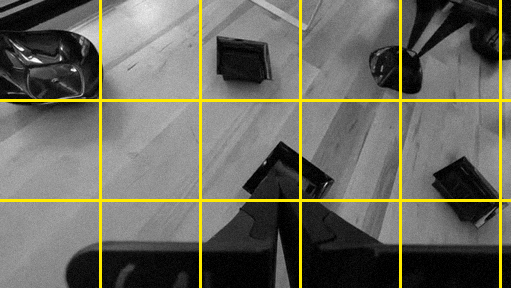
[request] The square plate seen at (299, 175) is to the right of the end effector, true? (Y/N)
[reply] Y
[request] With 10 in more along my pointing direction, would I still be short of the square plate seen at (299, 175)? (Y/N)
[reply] N
